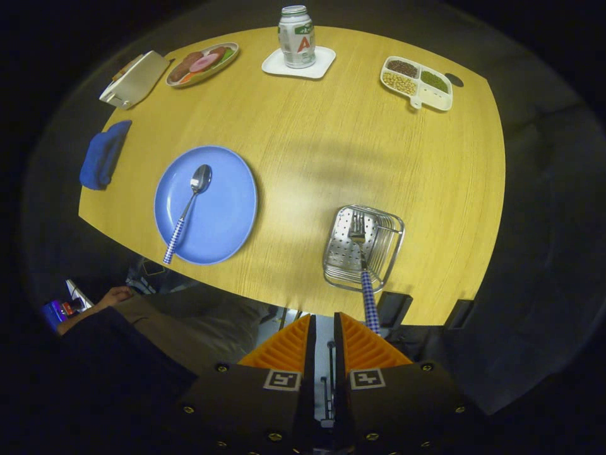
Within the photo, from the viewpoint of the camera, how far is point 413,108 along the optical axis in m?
0.287

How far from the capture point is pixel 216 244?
32.2 cm

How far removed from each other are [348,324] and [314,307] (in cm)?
23.4

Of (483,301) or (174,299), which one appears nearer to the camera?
(483,301)

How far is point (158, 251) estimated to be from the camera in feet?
1.161

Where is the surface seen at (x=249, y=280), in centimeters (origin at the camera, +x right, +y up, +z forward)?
(-9.3, -10.3, 33.5)

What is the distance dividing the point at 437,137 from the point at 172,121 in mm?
554

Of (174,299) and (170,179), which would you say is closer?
(170,179)

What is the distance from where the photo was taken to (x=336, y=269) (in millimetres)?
316

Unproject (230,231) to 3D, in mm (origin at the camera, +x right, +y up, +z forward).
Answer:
(-117, -7, 320)

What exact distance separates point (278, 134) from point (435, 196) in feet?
0.963

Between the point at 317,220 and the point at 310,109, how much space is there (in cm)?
22.5

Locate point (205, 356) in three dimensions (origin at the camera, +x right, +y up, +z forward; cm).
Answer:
(-18.5, -25.8, 26.9)

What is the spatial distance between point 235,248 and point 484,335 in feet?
1.866

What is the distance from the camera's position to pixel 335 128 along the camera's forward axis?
0.998 feet

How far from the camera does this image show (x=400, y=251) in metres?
0.313

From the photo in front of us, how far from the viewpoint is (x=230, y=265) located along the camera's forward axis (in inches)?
13.20

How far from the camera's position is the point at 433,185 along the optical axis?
29.8 centimetres

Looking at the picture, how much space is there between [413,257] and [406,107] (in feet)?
1.049

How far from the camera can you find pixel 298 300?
331 mm

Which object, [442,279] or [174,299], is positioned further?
[174,299]
